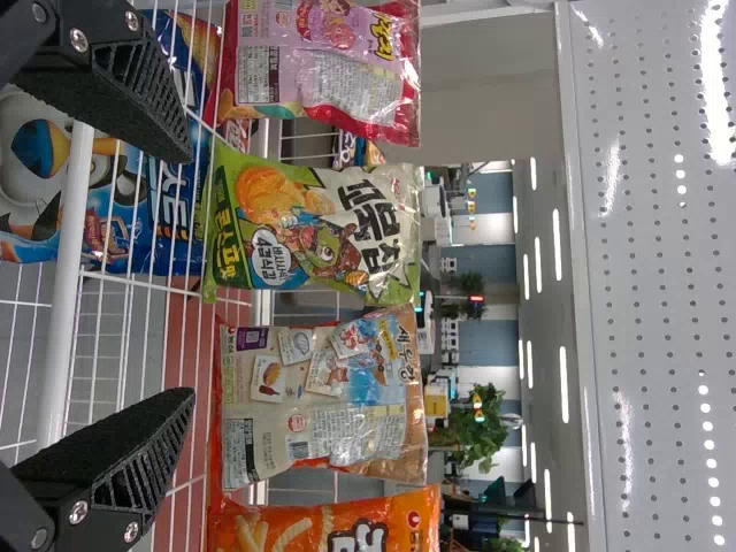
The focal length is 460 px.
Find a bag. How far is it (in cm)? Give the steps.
Position in the image: (292, 227)
Edge pixels: (211, 220), (417, 235)
Apparent size = √((417 - 211)² + (235 - 220)²) = 207 px
True size ≈ 21.0 cm
Depth = focal length × true size / apparent size = 460 × 21.0 / 207 = 46.7 cm
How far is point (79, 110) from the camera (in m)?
0.121
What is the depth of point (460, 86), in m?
1.640
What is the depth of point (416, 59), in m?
0.507
